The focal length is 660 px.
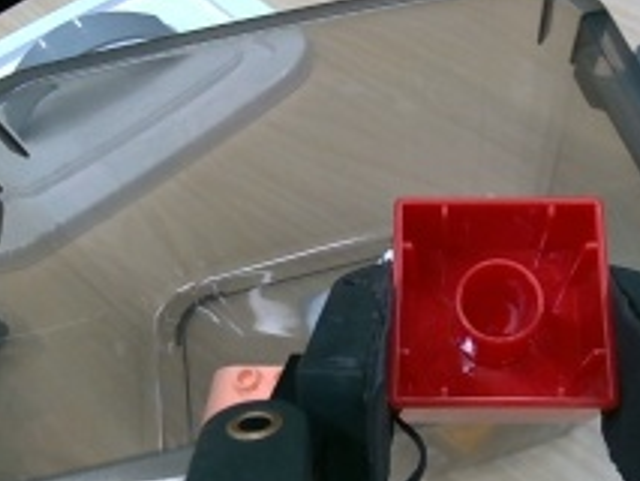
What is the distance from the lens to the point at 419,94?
0.289 meters

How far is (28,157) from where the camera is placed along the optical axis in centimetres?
26.8

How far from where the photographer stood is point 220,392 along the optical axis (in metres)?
0.288

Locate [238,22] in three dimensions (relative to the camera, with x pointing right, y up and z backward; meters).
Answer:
(-0.029, 0.082, -0.259)

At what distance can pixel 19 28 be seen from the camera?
498mm

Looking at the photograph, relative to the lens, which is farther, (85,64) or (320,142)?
(320,142)

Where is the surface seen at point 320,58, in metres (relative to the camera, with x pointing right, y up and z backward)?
(0.001, 0.073, -0.270)

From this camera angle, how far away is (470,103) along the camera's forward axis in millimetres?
293

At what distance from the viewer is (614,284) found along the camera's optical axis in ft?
0.291

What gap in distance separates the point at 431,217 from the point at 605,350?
0.110 feet

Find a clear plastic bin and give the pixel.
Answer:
(301, 31)

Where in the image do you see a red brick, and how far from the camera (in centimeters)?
(497, 235), 10.4 centimeters

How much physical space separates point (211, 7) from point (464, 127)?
24.2 centimetres

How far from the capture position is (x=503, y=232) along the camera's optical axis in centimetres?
10.3

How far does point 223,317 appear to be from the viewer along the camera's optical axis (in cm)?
33.5

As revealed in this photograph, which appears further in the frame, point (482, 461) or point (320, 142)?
point (320, 142)

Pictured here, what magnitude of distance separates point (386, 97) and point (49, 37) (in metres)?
0.234

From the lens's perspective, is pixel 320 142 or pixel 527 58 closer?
pixel 527 58
